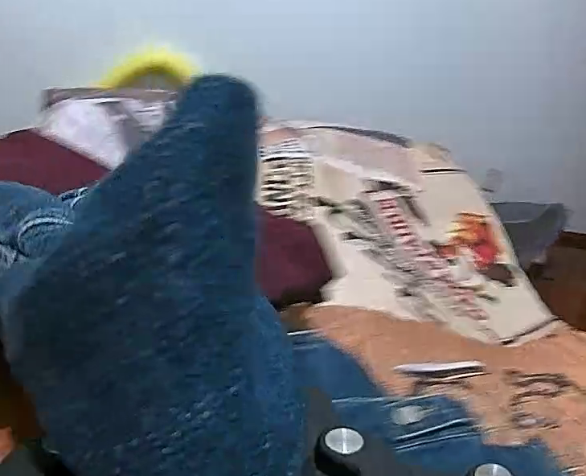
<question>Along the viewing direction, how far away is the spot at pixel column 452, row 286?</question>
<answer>25.1 in.</answer>
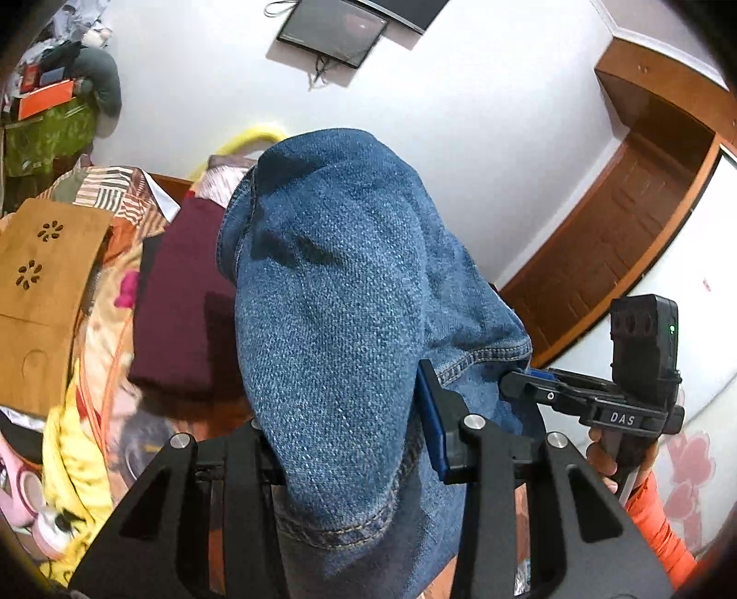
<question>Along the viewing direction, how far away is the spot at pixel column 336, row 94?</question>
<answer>40.8 in.</answer>
